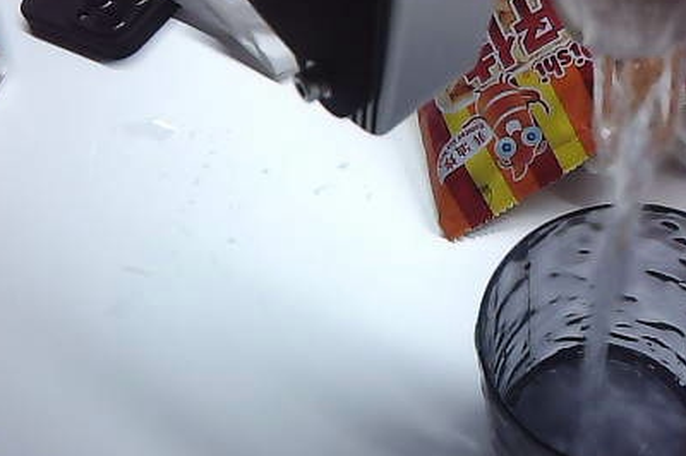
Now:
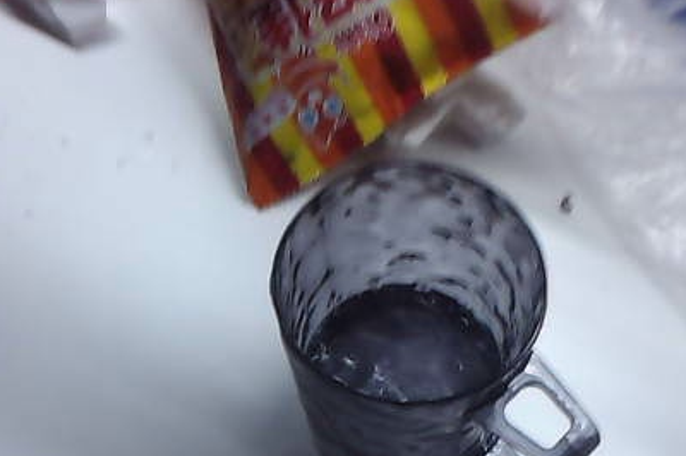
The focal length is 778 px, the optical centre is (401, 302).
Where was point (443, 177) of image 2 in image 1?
[667, 217]
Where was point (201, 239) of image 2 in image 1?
[391, 270]
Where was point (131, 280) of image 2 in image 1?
[322, 309]
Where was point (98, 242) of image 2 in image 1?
[293, 271]
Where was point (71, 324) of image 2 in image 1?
[265, 351]
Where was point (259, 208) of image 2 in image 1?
[450, 237]
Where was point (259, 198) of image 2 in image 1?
[450, 227]
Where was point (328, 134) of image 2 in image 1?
[525, 164]
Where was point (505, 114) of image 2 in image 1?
out of view
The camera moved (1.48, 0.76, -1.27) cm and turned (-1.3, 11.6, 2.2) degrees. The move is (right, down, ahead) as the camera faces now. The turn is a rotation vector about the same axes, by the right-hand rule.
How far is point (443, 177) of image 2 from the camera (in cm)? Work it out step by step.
In image 1: (667, 217)
Lens distortion: small
Without the rotation = (667, 217) rotated by (1.3, -11.6, -2.2) degrees = (497, 197)
Parallax in x = 497 − 443 = 54 px
Pixels from centre = 497 − 401 = 96 px
Depth = (focal length × move right − pixels from centre × move ahead) / parallax = (778 × 1.48 − 96 × (-1.27)) / 54 = (1151.44 − (-121.92)) / 54 = 1273.36 / 54 = 23.6 cm
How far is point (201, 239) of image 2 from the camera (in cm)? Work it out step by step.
In image 1: (391, 270)
Lens distortion: small
Without the rotation = (391, 270) rotated by (1.3, -11.6, -2.2) degrees = (229, 255)
Parallax in x = 229 − 201 = 28 px
Pixels from centre = 229 − 401 = -172 px
Depth = (focal length × move right − pixels from centre × move ahead) / parallax = (778 × 1.48 − (-172) × (-1.27)) / 28 = (1151.44 − 218.44) / 28 = 933 / 28 = 33.3 cm
